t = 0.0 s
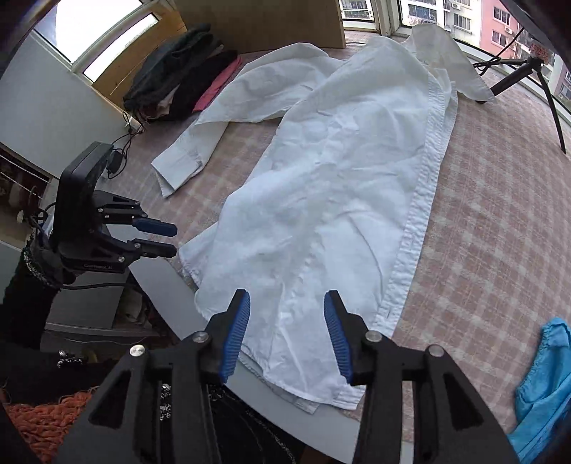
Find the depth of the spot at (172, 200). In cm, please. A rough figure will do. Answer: 36 cm
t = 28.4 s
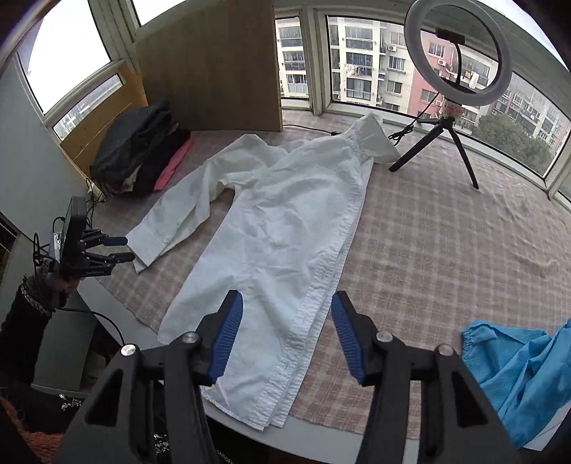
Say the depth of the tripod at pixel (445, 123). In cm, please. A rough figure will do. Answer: 34 cm
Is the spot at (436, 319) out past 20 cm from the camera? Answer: Yes
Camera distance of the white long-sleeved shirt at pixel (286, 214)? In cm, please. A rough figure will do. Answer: 37 cm
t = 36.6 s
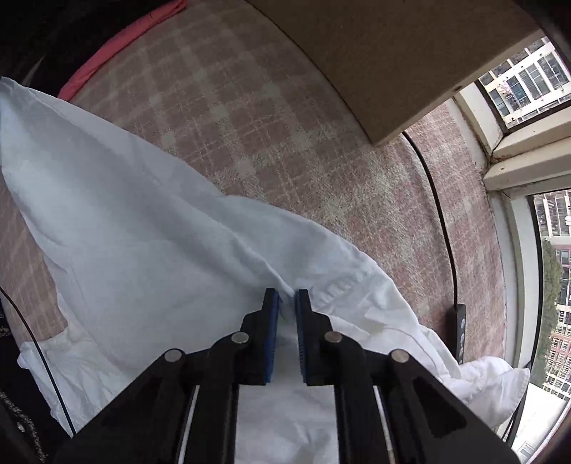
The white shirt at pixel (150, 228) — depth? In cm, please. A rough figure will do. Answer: 11 cm
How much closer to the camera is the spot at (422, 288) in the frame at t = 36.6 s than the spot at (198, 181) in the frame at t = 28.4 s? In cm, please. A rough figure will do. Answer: 32 cm
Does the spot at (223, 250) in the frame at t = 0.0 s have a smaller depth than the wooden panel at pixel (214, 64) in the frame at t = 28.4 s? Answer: Yes
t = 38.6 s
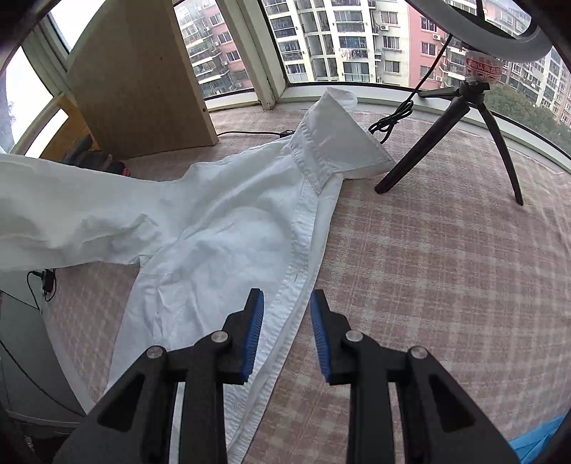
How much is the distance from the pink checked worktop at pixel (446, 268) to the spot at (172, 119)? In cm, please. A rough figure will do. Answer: 46 cm
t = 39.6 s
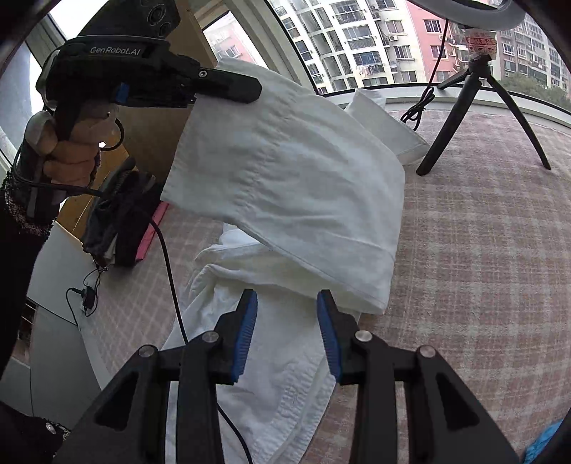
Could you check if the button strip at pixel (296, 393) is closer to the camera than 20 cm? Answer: Yes
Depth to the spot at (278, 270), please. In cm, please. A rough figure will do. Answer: 21 cm
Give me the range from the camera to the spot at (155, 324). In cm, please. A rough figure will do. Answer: 27 cm
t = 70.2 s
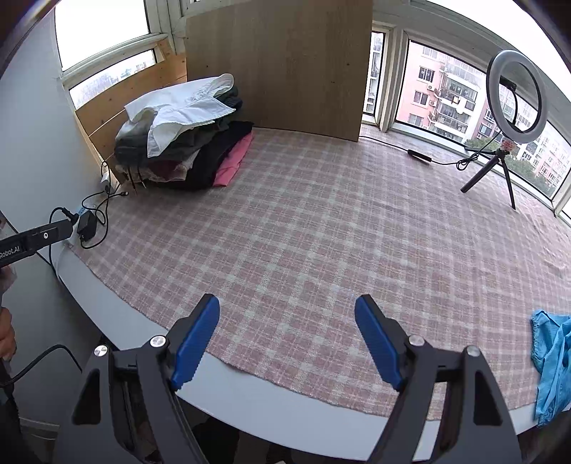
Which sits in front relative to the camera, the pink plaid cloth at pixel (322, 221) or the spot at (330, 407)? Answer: The spot at (330, 407)
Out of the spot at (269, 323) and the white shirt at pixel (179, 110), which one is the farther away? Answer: The white shirt at pixel (179, 110)
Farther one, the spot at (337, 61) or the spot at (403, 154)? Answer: The spot at (403, 154)
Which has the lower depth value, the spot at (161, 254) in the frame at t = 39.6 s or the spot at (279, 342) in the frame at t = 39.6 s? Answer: The spot at (279, 342) in the frame at t = 39.6 s
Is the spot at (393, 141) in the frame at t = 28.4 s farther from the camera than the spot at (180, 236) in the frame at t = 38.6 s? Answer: Yes
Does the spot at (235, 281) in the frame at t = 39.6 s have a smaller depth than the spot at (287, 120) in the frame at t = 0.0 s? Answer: Yes
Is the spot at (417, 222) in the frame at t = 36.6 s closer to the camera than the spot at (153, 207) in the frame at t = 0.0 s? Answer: Yes
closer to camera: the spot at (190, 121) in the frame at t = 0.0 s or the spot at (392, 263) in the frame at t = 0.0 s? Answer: The spot at (392, 263) in the frame at t = 0.0 s
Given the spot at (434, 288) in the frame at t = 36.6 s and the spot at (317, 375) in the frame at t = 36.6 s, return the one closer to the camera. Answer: The spot at (317, 375) in the frame at t = 36.6 s
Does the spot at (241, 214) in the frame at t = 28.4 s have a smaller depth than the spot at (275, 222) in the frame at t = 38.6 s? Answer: No
